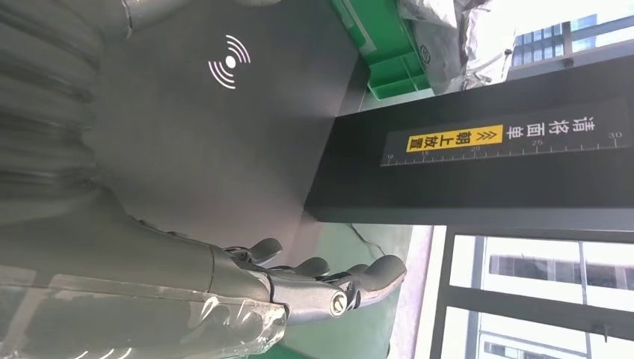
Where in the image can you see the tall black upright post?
[478, 161]

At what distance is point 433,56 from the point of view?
489mm

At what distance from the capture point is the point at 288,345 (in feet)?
1.35

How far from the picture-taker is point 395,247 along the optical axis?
2.237ft

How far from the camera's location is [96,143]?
0.727 ft

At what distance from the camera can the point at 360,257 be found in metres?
0.57

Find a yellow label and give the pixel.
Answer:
[453,139]

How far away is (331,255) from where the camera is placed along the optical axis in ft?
1.62

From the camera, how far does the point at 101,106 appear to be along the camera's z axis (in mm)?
224
